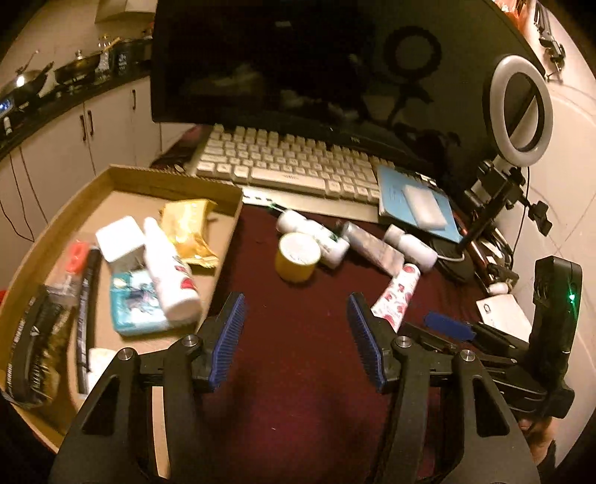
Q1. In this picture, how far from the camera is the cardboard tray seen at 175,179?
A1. Approximately 0.238 m.

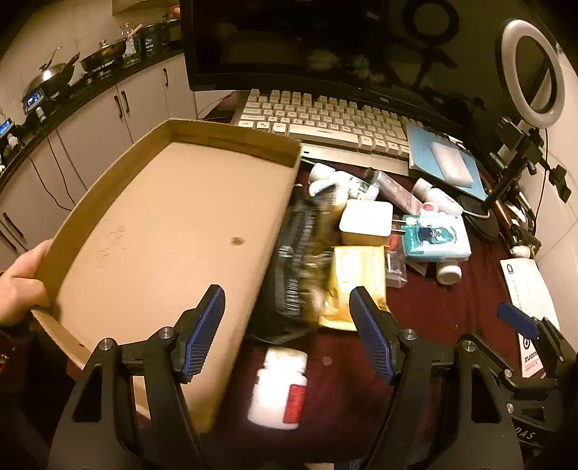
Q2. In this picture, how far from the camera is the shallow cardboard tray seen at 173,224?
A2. Approximately 0.204 m.

